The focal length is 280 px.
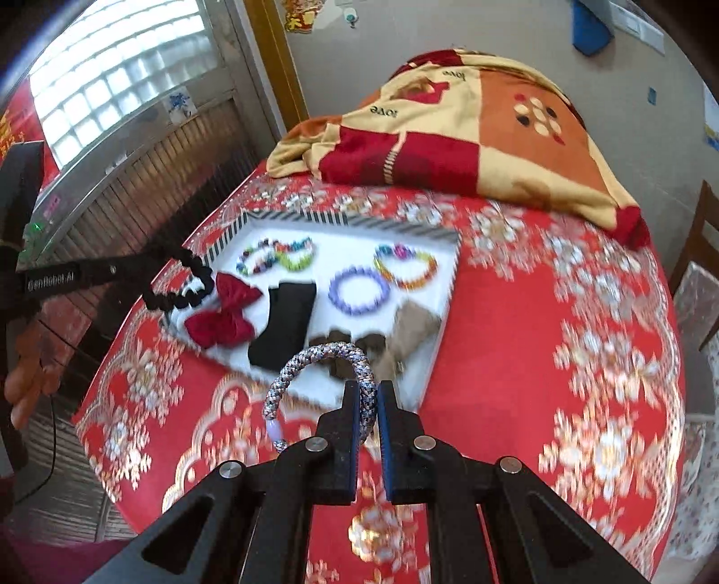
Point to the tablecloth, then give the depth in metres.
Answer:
[562, 337], 0.239 metres

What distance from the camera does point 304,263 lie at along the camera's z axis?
342 mm

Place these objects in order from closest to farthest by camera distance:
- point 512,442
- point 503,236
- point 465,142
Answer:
point 512,442 → point 503,236 → point 465,142

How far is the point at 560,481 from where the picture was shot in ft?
0.543

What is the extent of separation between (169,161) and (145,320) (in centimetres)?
37.8

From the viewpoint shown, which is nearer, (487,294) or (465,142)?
(487,294)

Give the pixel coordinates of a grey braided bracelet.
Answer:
(315, 360)

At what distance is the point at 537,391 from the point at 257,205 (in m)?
0.526

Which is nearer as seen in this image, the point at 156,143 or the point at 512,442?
the point at 512,442

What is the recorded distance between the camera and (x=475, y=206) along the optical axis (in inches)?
14.49

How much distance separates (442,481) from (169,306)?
0.202 metres

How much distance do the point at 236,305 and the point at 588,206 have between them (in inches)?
21.30

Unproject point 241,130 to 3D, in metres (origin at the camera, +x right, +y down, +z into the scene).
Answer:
(-0.335, -0.522, 0.586)

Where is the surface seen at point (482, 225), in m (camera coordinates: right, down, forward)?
(0.167, -0.129, 0.344)

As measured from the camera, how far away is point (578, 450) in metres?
0.176

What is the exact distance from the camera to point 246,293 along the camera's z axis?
0.322m

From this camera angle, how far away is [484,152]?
0.351 m

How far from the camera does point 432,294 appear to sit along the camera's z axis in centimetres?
29.2

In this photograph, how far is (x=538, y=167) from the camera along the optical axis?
1.066 ft
